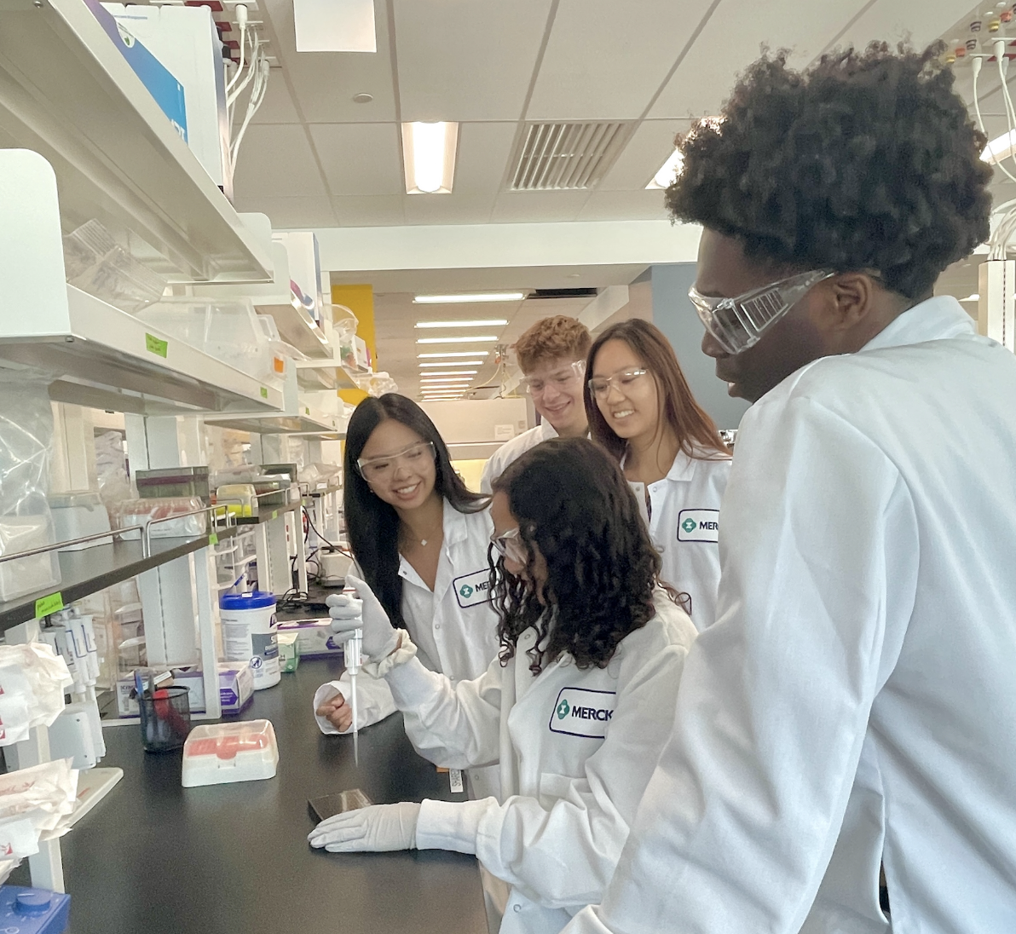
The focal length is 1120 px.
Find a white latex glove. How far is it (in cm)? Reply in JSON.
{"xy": [369, 829], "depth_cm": 158.4}
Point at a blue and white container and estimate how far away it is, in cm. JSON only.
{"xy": [251, 634], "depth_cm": 236.2}
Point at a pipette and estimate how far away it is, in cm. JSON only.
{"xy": [353, 673], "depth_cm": 186.0}
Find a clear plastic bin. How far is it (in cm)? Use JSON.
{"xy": [217, 331], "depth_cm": 217.9}
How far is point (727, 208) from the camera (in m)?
1.142
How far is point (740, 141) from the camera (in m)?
1.140
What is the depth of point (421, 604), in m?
2.314
